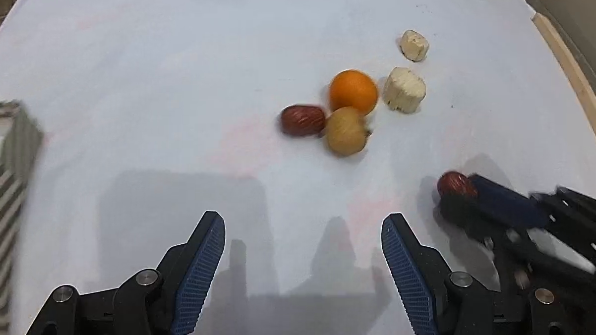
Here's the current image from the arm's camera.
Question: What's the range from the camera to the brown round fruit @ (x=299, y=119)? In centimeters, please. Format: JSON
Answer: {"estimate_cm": 17.6}

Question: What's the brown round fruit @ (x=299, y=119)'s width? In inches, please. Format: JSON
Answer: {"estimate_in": 0.7}

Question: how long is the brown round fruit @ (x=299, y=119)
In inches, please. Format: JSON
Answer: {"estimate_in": 1.0}

